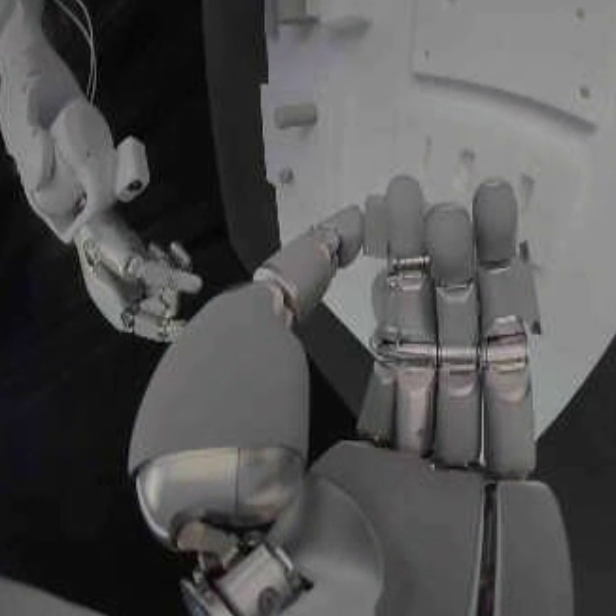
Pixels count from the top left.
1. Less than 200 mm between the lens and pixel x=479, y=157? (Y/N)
Y
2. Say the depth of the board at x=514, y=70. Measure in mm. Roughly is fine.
80
